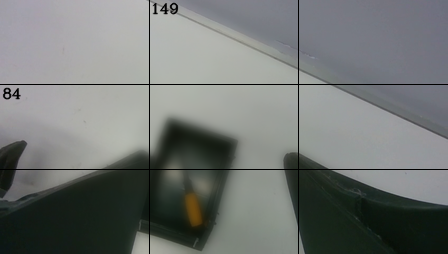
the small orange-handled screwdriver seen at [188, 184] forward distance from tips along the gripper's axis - 10.1 cm
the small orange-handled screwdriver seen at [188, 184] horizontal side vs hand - left
